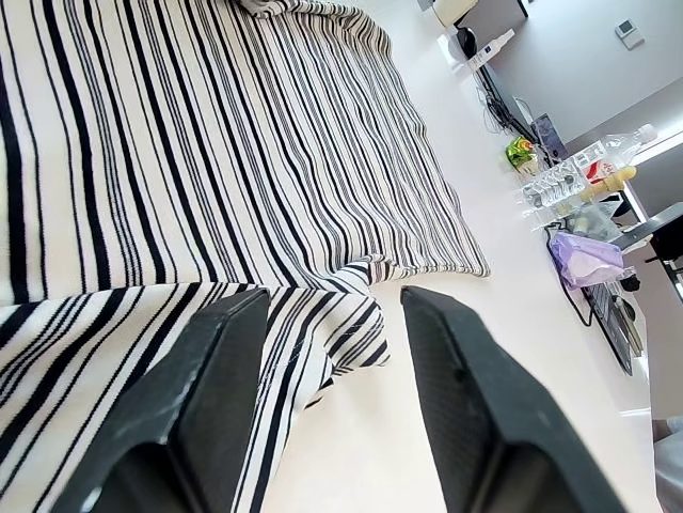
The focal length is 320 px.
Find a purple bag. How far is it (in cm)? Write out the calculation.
Pixel: (587, 261)
Opposite edges: (558, 262), (619, 249)
Size in the image = sqrt((619 - 558)**2 + (262 - 249)**2) = 62 px
Physical size ~ 11.7 cm
Distance from the camera = focal length * physical size / size in the image = 320 * 11.7 / 62 = 60.4 cm
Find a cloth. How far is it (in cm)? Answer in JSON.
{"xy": [203, 150], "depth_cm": 15.7}
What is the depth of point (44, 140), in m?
0.11
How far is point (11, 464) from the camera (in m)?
0.07
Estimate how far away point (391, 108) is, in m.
0.35
